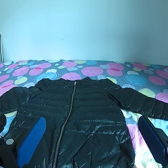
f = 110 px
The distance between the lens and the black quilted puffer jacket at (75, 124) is 13.5 inches.
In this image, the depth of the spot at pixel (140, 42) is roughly 33.7 inches.
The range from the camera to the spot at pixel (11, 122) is 13.2 inches.
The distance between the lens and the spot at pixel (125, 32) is 33.0 inches.
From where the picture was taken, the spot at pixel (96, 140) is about 11.4 inches away.
